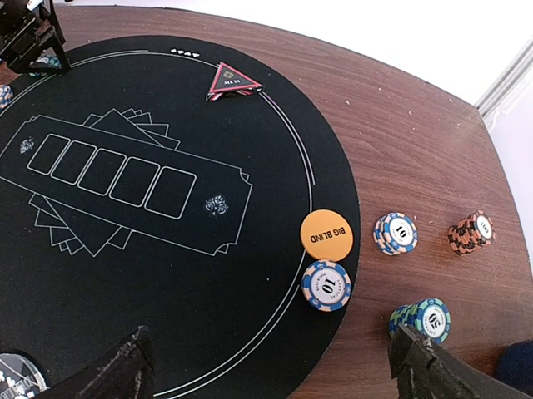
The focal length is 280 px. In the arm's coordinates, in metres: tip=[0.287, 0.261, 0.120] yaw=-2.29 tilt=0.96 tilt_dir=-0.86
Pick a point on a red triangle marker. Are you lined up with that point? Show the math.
Red triangle marker: at (230, 82)
Spot straight below the gripper: (246, 348)
Error right in the picture ≈ -0.028 m
Error up in the picture ≈ 0.267 m
Picture right, in the arm's axes = (cos(yaw), sin(yaw)) = (cos(-2.29), sin(-2.29)) = (-0.659, -0.752)
Picture up, in the arm's axes = (-sin(yaw), cos(yaw)) = (0.752, -0.659)
Move = error right * picture right + error up * picture up = -0.028 * (-0.659, -0.752) + 0.267 * (0.752, -0.659) = (0.219, -0.155) m
New position = tip + move = (0.287, 0.261) + (0.219, -0.155) = (0.506, 0.106) m
Distance to move = sqrt(0.219^2 + (-0.155)^2) = 0.268 m
Lined up (within 0.02 m)? 0.268 >= 0.02, so no
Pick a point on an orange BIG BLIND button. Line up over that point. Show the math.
Orange BIG BLIND button: at (326, 234)
Spot straight below the gripper: (246, 348)
Error right in the picture ≈ 0.068 m
Error up in the picture ≈ 0.094 m
Picture right, in the arm's axes = (cos(yaw), sin(yaw)) = (cos(-2.29), sin(-2.29)) = (-0.659, -0.752)
Picture up, in the arm's axes = (-sin(yaw), cos(yaw)) = (0.752, -0.659)
Move = error right * picture right + error up * picture up = 0.068 * (-0.659, -0.752) + 0.094 * (0.752, -0.659) = (0.026, -0.113) m
New position = tip + move = (0.287, 0.261) + (0.026, -0.113) = (0.313, 0.148) m
Distance to move = sqrt(0.026^2 + (-0.113)^2) = 0.116 m
Lined up before moving (within 0.02 m)? 0.116 >= 0.02, so no
